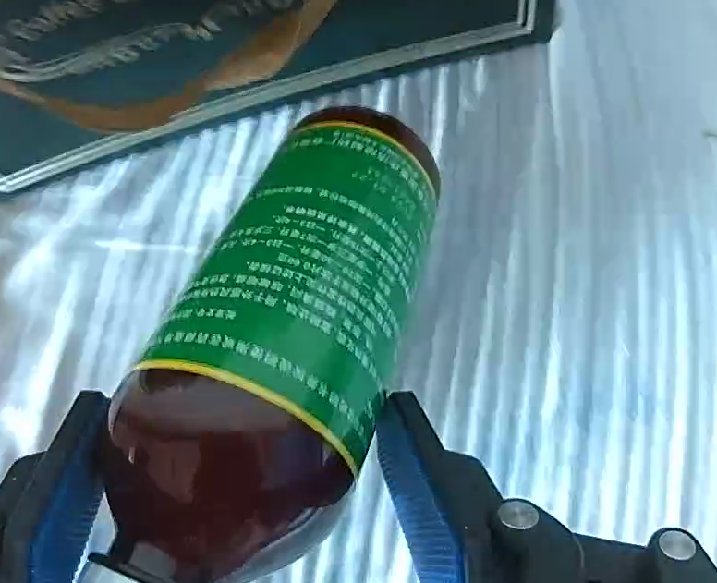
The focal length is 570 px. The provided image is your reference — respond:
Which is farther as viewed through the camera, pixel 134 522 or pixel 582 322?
pixel 582 322

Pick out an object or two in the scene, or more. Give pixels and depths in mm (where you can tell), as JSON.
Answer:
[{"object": "white-blue striped cloth", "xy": [674, 270], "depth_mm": 245}, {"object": "brown bottle", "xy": [304, 307]}]

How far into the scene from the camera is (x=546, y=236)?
267 millimetres

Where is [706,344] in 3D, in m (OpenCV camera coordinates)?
(0.164, 0.026, 0.229)

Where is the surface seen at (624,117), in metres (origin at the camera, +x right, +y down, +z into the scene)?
(0.146, -0.088, 0.273)

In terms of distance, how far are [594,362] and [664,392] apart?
39 mm

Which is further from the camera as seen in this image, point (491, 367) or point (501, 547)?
point (491, 367)

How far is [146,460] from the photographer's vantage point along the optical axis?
95mm

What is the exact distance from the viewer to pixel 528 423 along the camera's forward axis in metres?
0.24

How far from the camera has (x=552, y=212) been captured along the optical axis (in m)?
0.27

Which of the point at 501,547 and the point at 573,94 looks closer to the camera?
the point at 501,547

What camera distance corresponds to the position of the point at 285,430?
0.10m

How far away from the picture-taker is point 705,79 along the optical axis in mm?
270

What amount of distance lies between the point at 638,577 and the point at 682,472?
18.3 cm

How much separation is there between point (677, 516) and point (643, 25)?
0.869 feet

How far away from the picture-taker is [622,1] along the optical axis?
0.29 m

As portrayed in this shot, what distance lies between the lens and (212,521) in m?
0.09

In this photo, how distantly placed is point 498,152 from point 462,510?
0.729ft
